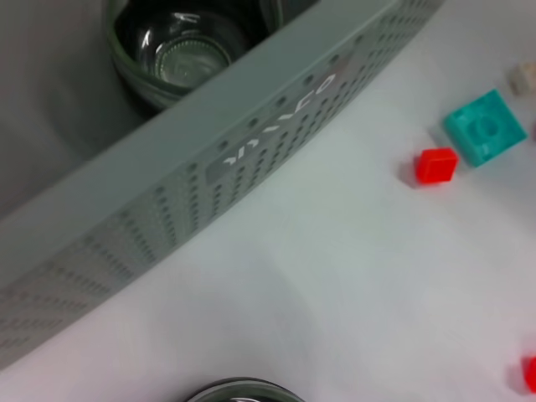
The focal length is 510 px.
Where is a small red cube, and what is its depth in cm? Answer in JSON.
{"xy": [436, 165], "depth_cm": 26.0}
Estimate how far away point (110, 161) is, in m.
0.09
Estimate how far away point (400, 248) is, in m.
0.26
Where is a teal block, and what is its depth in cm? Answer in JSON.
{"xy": [482, 129], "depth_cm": 27.2}
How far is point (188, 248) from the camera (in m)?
0.25
